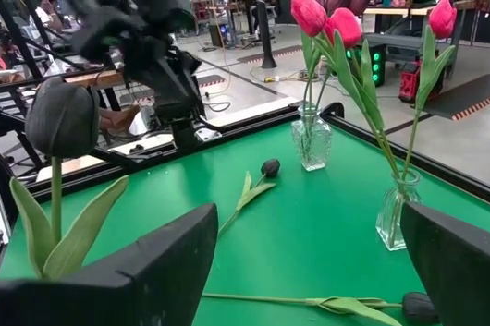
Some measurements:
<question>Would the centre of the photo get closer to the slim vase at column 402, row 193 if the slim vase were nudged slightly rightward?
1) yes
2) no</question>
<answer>2</answer>
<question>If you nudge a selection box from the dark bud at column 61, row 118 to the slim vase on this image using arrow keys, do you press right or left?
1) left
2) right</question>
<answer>2</answer>
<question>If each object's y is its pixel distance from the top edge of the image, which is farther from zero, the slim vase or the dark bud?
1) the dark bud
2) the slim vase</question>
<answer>2</answer>
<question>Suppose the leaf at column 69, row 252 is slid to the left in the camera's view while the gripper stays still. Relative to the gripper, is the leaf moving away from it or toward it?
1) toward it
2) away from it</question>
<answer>2</answer>
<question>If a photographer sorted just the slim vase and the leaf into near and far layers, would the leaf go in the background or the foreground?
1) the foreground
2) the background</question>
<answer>1</answer>
